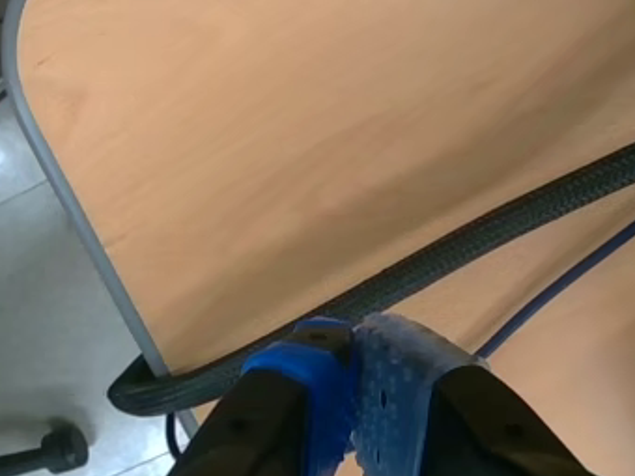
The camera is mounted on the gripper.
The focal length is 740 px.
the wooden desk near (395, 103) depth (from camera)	30 cm.
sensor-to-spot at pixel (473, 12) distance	29 cm.
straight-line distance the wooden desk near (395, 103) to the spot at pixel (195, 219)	9 cm.
